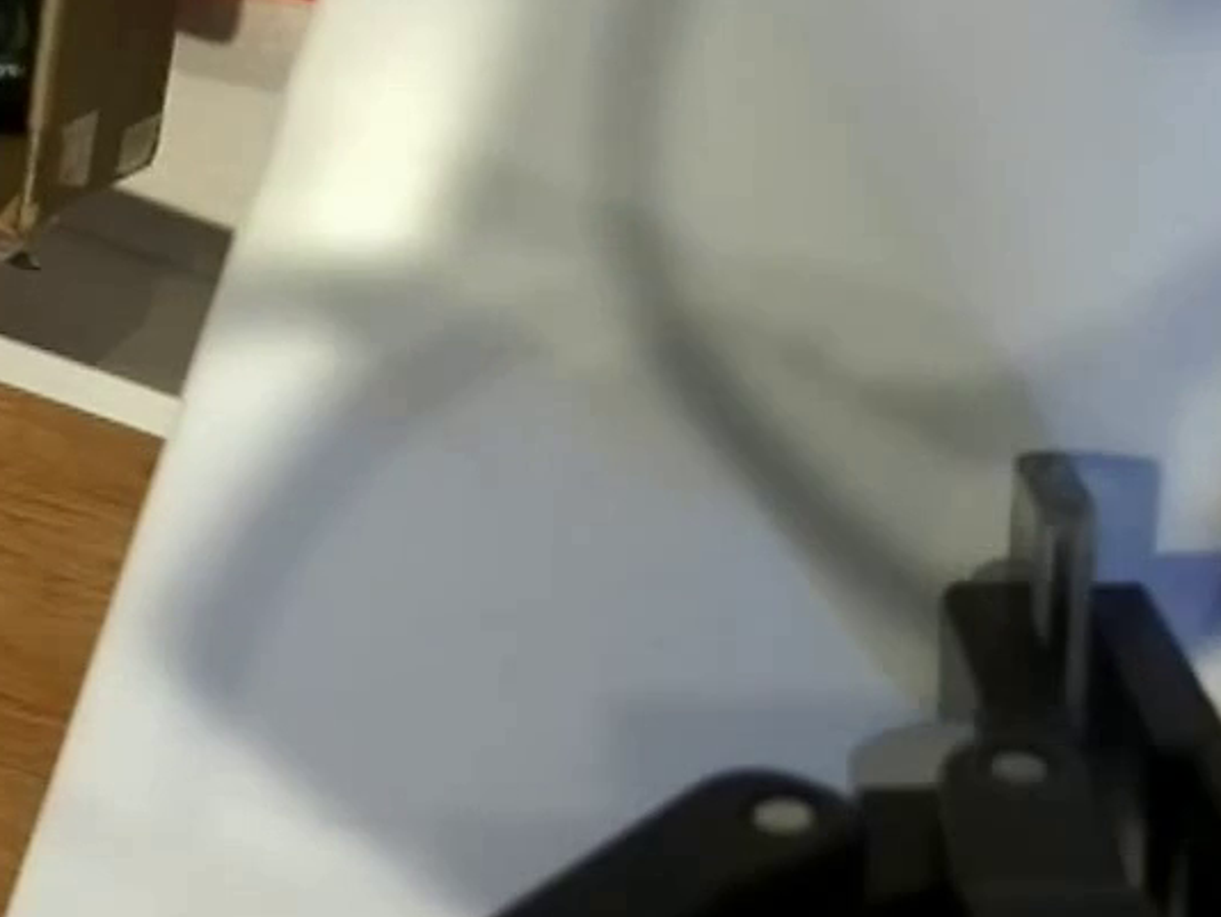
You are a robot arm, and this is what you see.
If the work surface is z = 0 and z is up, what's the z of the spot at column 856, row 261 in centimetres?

0.0 cm

